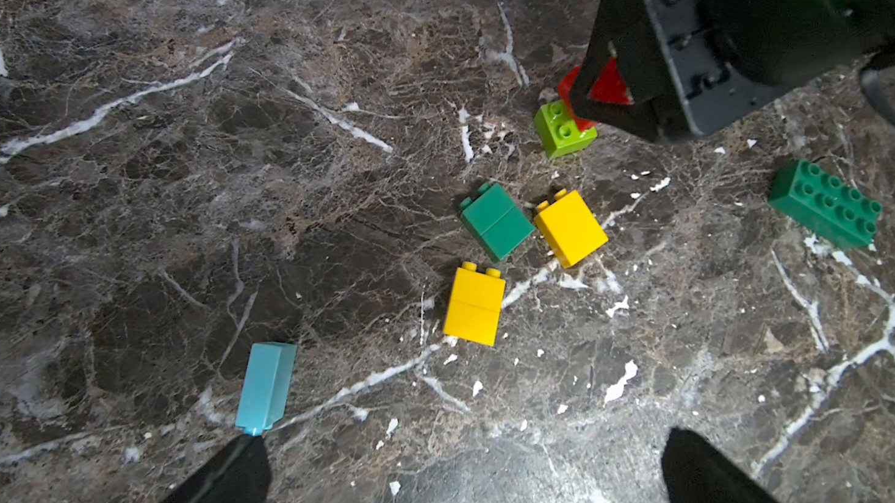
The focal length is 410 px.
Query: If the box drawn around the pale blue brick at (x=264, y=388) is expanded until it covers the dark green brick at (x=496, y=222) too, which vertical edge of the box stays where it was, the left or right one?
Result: Left.
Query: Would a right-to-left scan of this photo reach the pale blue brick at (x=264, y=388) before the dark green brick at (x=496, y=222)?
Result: No.
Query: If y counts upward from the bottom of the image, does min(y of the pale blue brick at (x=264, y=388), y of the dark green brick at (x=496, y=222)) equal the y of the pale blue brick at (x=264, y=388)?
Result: Yes.
